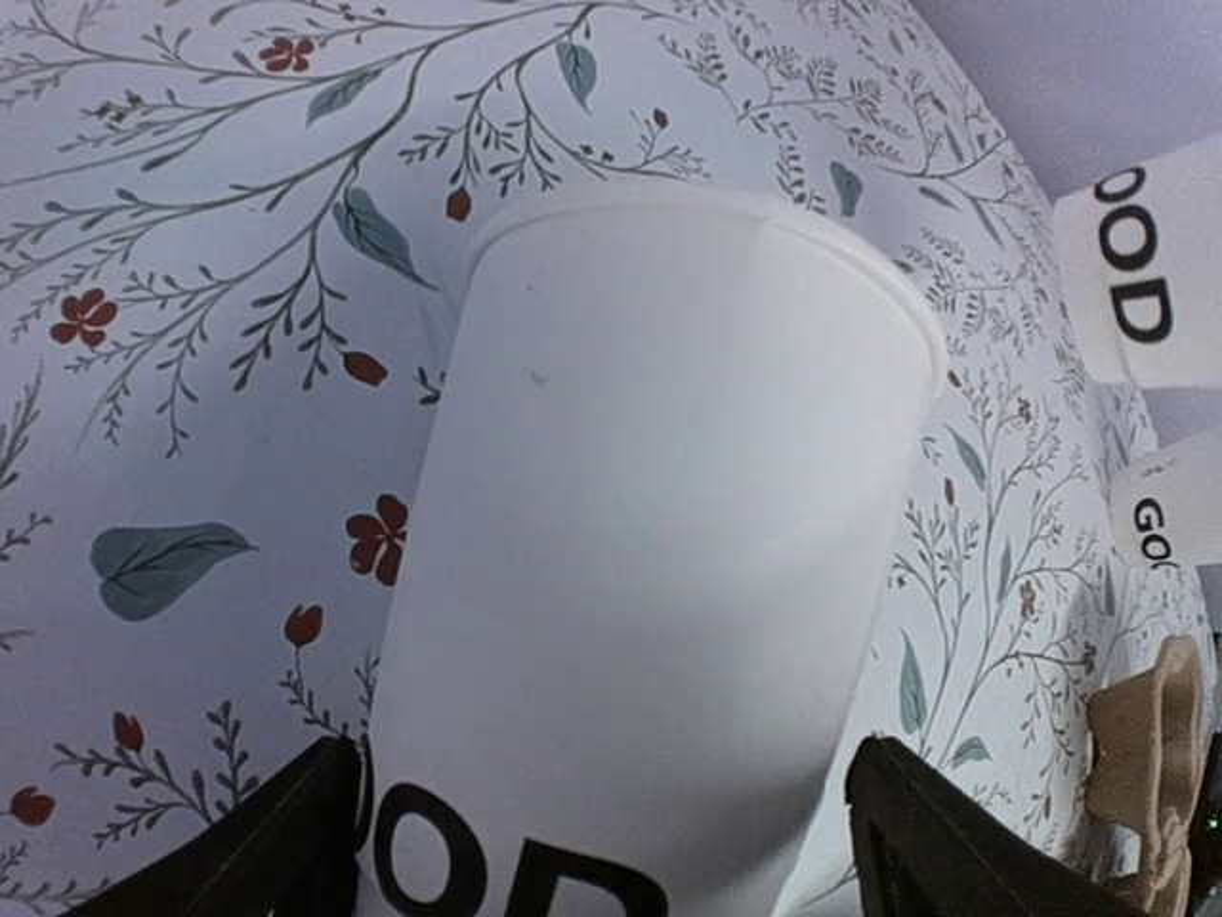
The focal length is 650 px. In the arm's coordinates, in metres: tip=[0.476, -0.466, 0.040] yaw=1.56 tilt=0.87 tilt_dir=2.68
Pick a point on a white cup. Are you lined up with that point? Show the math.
White cup: at (1135, 234)
Where the gripper would land if lowered vertically: (607, 778)
Offset right in the image ≈ 0.125 m
Offset up in the image ≈ 0.114 m
Image right, in the arm's axes = (cos(yaw), sin(yaw)) = (cos(1.56), sin(1.56)) = (0.011, 1.000)
Image up, in the arm's axes = (-sin(yaw), cos(yaw)) = (-1.000, 0.011)
Move = offset right × image right + offset up × image up = 0.125 × (0.011, 1.000) + 0.114 × (-1.000, 0.011) = (-0.113, 0.126) m
Target = tip + move = (0.476, -0.466) + (-0.113, 0.126) = (0.363, -0.340) m
Length of the move = √((-0.113)² + 0.126²) = 0.169 m
Lined up (within 0.02 m)? 0.169 ≥ 0.02, so no
